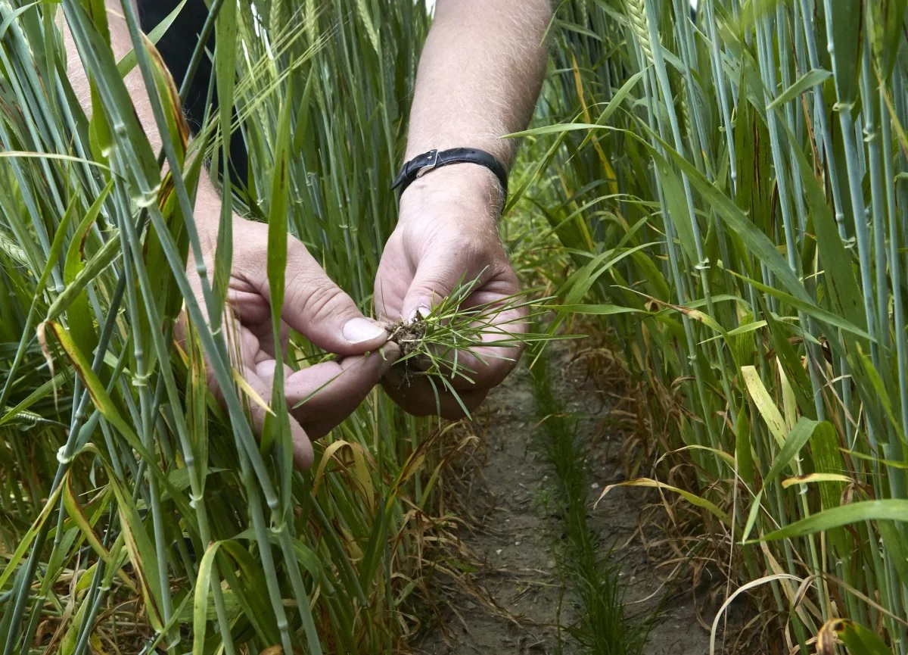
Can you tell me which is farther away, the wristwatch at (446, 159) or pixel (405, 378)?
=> wristwatch at (446, 159)
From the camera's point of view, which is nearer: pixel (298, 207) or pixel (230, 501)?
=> pixel (230, 501)
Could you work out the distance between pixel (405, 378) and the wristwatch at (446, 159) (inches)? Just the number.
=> 6.8
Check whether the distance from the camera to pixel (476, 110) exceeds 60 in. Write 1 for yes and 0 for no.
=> 0
